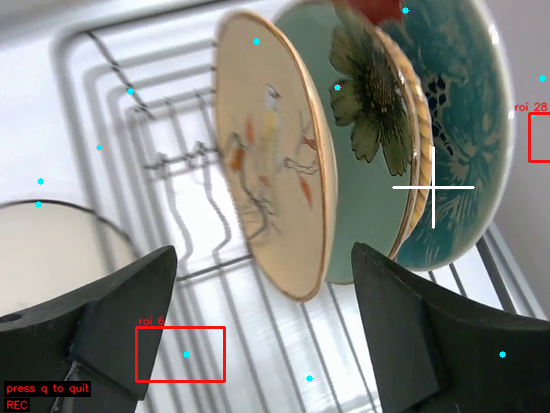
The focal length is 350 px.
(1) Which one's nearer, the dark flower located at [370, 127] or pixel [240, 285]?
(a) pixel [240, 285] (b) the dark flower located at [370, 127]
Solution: b
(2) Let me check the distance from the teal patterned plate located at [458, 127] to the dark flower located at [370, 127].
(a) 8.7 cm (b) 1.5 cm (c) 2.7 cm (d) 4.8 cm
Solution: d
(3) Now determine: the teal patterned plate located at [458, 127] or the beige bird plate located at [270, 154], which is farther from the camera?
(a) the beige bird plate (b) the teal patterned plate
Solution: a
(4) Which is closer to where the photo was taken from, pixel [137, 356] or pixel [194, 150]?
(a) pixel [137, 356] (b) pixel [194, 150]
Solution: a
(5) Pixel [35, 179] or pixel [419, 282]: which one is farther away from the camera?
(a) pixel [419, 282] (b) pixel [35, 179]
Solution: b
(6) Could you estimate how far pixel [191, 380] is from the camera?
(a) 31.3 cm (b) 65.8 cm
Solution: a
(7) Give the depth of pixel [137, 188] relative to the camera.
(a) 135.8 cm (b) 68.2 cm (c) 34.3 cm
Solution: c
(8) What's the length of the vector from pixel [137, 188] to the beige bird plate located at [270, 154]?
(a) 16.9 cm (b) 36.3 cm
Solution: a
